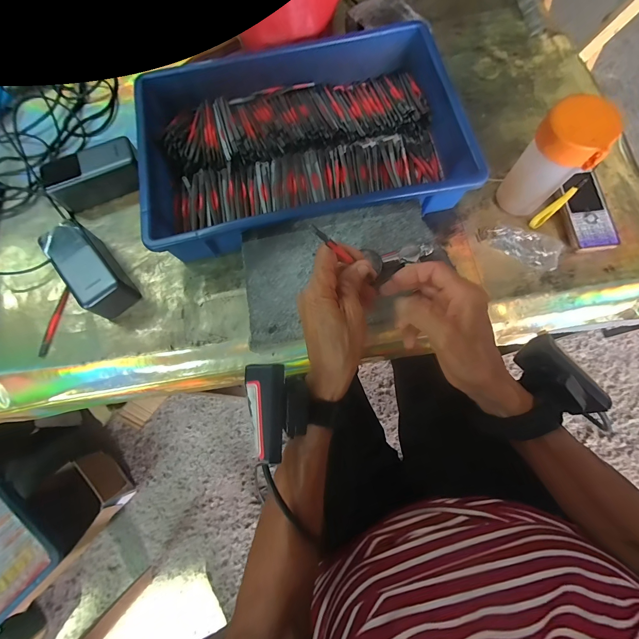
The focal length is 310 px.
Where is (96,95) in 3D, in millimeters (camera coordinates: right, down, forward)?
(-377, -378, 522)

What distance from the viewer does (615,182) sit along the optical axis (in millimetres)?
441

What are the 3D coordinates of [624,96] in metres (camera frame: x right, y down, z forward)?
(1.122, -0.821, 1.139)

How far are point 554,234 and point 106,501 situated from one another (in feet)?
3.383

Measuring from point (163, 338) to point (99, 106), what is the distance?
431mm

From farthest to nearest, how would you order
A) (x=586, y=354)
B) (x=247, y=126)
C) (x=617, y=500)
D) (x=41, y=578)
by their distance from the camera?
(x=586, y=354), (x=41, y=578), (x=247, y=126), (x=617, y=500)

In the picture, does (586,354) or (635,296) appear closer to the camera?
(635,296)

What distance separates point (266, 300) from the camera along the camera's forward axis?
0.361 metres

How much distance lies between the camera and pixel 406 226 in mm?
380

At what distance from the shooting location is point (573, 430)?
853 millimetres

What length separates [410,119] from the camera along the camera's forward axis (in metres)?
0.458

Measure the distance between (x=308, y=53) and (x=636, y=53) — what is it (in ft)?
5.059

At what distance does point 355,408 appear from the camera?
1.458 feet

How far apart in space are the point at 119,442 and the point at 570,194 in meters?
1.111

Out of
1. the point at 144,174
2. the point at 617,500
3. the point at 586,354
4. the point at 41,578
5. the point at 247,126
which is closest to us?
the point at 617,500

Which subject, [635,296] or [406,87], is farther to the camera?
[406,87]

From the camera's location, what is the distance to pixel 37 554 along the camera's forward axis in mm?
676

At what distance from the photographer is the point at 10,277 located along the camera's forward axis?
427 millimetres

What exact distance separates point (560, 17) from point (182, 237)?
82.68 inches

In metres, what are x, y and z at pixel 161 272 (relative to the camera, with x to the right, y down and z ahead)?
(-0.222, -0.066, 0.434)

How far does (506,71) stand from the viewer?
0.501 metres

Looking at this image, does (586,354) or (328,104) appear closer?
(328,104)

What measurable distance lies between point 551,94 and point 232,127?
498 millimetres
